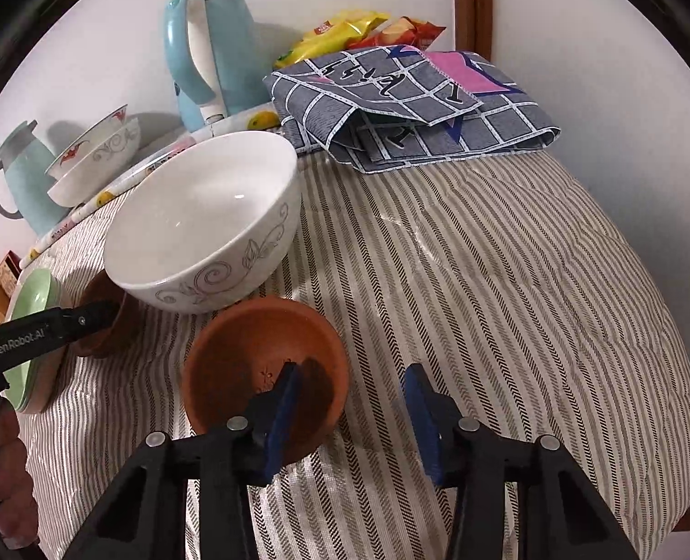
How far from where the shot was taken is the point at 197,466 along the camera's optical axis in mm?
59

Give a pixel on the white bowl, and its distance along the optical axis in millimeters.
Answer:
[206, 220], 173 millimeters

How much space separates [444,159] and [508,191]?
0.060m

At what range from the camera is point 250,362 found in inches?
4.74

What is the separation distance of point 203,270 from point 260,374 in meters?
0.054

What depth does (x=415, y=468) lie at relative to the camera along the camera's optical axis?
9.6 centimetres

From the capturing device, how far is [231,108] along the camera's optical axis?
286 millimetres

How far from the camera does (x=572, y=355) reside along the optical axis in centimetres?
11.1

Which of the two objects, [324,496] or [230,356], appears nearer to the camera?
[324,496]

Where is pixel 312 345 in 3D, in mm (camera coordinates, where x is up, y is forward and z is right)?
(-27, 113, -13)

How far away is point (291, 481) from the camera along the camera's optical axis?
0.098 m

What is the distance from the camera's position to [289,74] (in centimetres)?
22.6

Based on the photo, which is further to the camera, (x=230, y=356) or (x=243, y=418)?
(x=230, y=356)

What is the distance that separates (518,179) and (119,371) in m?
0.339

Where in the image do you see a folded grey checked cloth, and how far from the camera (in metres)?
(407, 106), 0.218 metres

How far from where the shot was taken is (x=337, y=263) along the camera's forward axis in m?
0.163

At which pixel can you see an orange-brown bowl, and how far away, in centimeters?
(265, 367), 12.1 centimeters

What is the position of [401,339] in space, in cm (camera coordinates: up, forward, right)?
(-2.8, 13.2, 2.7)

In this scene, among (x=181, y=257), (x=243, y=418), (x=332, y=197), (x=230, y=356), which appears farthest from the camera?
(x=332, y=197)

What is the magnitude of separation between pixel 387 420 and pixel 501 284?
9.7 centimetres
